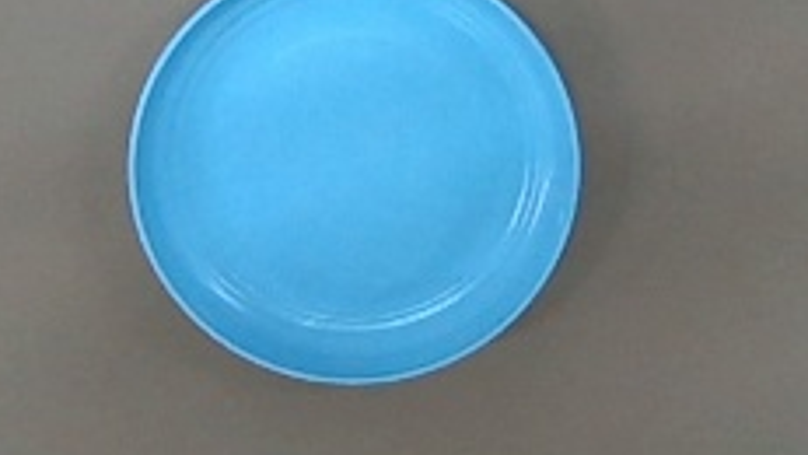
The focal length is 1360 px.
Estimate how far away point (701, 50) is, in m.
0.613
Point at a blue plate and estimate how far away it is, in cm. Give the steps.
Position in the image: (351, 138)
Edge pixels: (131, 168), (578, 168)
Size in the image = 578 - 131 = 447 px
True size ≈ 19.7 cm
Depth = focal length × true size / size in the image = 1360 × 19.7 / 447 = 59.9 cm
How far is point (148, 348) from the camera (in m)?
0.634
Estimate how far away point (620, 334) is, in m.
0.638
